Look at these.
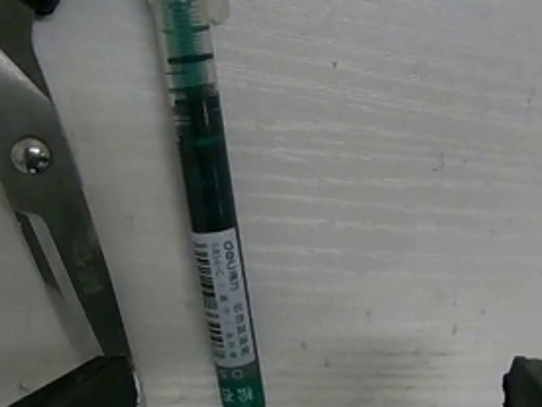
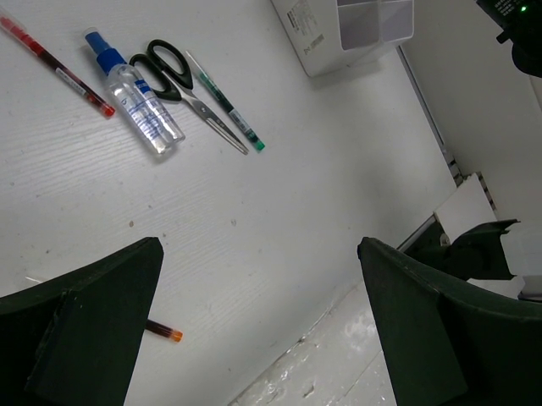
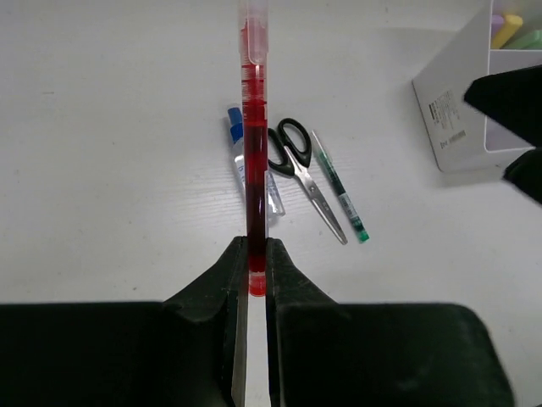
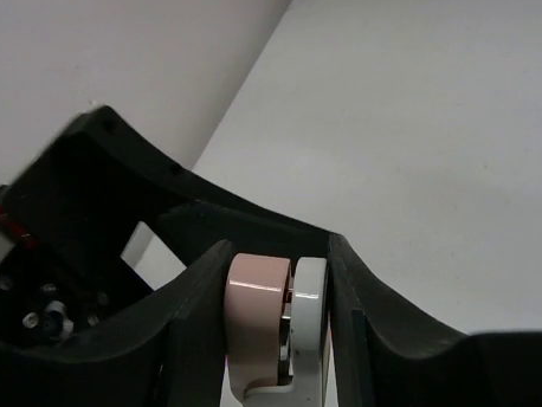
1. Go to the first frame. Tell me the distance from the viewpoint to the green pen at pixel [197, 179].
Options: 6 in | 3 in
6 in
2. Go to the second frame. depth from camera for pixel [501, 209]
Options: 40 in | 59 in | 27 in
27 in
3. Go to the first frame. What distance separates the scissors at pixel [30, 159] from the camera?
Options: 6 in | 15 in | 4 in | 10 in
6 in
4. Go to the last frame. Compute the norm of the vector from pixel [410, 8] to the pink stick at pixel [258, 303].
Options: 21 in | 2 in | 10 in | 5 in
21 in
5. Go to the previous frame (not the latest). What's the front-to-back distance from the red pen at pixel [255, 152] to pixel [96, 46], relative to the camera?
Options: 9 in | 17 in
9 in
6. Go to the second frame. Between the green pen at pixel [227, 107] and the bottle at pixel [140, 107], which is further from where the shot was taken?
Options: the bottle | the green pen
the green pen
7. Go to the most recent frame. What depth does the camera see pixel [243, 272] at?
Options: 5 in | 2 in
5 in
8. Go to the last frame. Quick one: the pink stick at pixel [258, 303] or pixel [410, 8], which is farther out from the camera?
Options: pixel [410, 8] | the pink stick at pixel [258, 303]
pixel [410, 8]
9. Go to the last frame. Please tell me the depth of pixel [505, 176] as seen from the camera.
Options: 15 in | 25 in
15 in
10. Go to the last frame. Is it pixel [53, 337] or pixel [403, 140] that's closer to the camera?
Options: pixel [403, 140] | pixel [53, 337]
pixel [53, 337]
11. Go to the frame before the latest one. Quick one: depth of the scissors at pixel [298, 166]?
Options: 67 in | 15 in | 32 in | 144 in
15 in
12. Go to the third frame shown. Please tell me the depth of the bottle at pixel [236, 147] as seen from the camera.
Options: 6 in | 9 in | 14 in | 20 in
14 in
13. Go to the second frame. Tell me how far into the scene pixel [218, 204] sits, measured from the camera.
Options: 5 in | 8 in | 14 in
14 in
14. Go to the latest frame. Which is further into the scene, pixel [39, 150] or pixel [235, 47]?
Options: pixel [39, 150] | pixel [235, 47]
pixel [235, 47]
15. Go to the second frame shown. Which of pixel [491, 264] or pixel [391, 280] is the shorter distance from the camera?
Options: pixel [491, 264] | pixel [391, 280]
pixel [391, 280]
